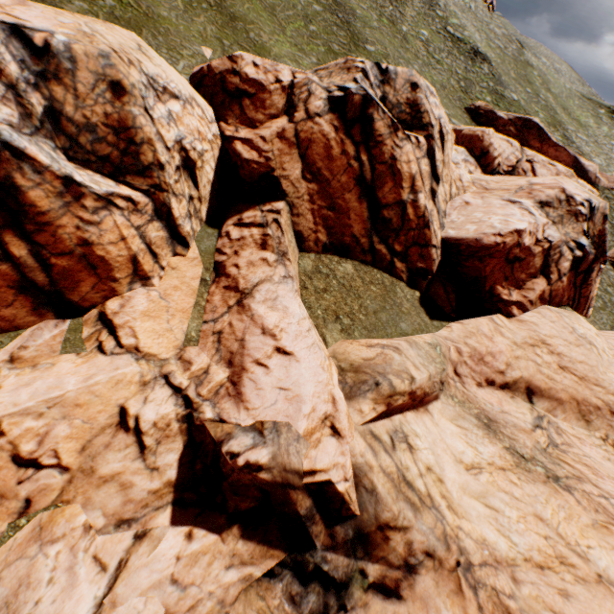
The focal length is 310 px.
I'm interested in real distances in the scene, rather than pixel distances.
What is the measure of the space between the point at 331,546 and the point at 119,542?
240 inches

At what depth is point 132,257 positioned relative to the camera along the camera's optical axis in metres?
11.8

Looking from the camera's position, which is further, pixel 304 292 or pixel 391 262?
pixel 391 262

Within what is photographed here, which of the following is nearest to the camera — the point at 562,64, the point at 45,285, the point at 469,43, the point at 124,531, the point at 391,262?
the point at 124,531

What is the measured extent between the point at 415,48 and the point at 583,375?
40652 millimetres

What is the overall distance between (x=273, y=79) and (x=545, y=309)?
21179 millimetres

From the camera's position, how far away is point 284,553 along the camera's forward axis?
9.42 m

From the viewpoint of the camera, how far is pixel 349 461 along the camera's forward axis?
10.2m

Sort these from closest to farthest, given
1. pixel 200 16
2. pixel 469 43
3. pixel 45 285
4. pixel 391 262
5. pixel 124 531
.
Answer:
pixel 124 531
pixel 45 285
pixel 391 262
pixel 200 16
pixel 469 43

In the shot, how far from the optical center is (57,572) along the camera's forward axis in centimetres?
791

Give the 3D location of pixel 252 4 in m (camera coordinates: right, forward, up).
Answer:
(-4.70, 26.62, 26.25)

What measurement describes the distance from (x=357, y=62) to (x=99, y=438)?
22.1 m

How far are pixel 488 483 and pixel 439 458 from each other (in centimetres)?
191

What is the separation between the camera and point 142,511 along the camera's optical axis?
9141 millimetres

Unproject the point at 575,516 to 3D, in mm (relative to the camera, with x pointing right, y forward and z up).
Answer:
(9690, 11094, -7575)

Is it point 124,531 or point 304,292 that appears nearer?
point 124,531

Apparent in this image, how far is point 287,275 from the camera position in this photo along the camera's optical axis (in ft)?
48.1

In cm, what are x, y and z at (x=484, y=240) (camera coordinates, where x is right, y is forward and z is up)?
(1025, 1778, 386)

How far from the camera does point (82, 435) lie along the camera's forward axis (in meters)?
9.46

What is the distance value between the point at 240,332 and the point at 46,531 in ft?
26.1

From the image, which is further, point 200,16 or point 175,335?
point 200,16

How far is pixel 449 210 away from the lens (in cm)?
2170

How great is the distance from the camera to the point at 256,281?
1373cm
